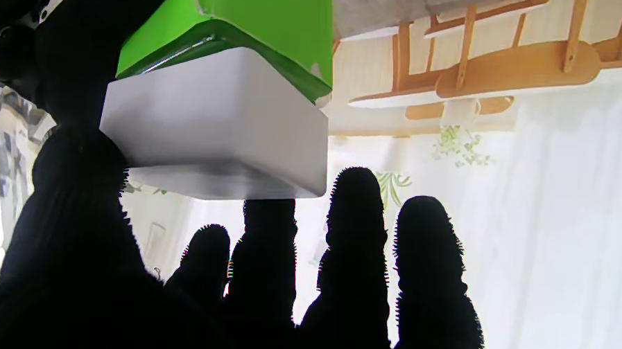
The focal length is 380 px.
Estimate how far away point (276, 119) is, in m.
0.103
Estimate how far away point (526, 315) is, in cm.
34.7
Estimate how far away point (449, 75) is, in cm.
51.5
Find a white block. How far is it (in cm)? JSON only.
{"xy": [219, 132], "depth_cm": 9.3}
